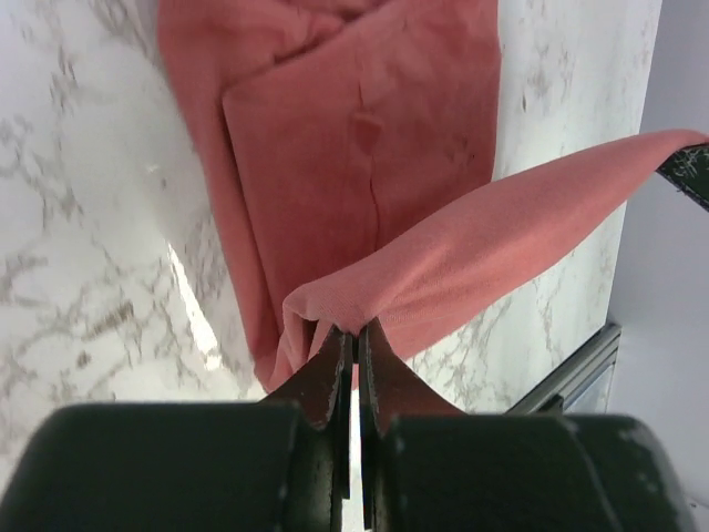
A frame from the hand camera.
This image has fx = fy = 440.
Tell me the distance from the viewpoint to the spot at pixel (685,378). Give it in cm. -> 68.4
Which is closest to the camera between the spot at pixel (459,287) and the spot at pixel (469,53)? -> spot at pixel (459,287)
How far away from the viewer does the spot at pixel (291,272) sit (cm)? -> 24.4
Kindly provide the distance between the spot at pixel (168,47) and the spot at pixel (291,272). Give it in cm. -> 12.2
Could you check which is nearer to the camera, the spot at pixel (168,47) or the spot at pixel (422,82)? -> spot at pixel (168,47)
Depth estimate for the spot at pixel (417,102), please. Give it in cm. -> 28.0
